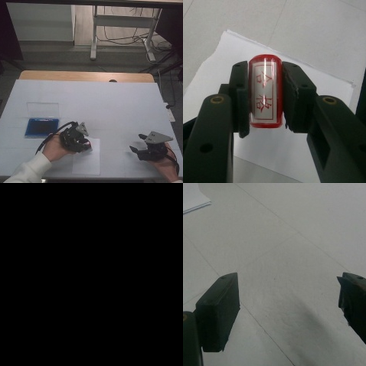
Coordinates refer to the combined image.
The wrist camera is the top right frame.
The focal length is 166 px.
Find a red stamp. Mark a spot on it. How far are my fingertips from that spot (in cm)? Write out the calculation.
Where the fingertips would meet: at (260, 84), depth ~ 10.8 cm
Red stamp: at (265, 91), depth ~ 9.7 cm
Forward = object depth - fingertip depth = 9.7 - 10.8 = -1.1 cm
Right of the fingertips ~ 0.3 cm
Down from the fingertips ~ 0.5 cm
Total distance = sqrt(forward**2 + right**2 + down**2) = sqrt((-1.1)**2 + 0.3**2 + 0.5**2) = 1.2 cm
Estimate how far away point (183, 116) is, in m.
0.149
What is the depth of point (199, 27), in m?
0.168
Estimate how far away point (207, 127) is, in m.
0.063
